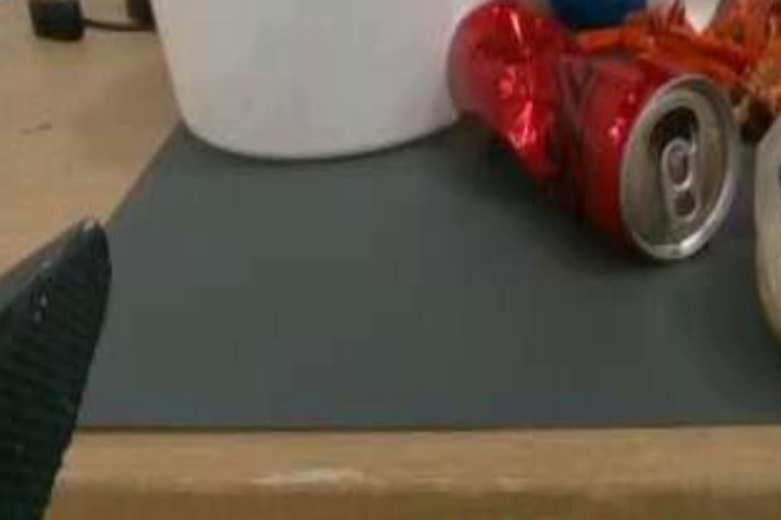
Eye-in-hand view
the can near <653, 132> grip opening (millimeters) ... 64
range to the can near <653, 132> (millimeters) ... 290
